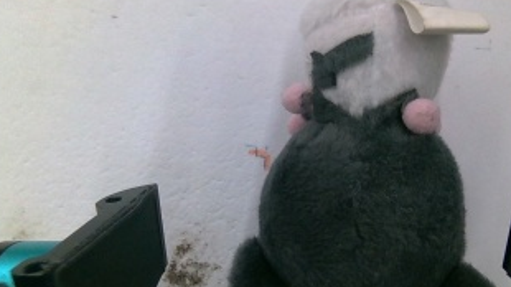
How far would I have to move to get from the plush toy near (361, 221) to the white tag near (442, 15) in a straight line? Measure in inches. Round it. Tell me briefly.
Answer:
Between the plush toy near (361, 221) and the white tag near (442, 15), the distance is 2 inches.
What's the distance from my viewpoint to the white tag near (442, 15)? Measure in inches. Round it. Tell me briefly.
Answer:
The depth of the white tag near (442, 15) is 4 inches.
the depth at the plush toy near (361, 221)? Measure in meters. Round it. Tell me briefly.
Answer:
The plush toy near (361, 221) lies at roughly 0.09 meters from the camera.
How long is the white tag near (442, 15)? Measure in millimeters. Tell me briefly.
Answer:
From one end to the other, the white tag near (442, 15) is roughly 22 millimeters.
